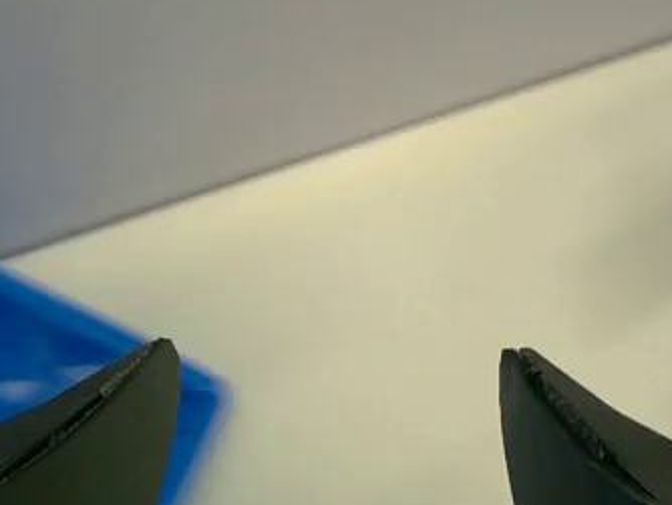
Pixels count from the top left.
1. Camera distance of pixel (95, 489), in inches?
4.2 inches
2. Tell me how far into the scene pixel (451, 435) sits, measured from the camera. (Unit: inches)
20.1 inches
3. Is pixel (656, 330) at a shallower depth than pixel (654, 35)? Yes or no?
yes
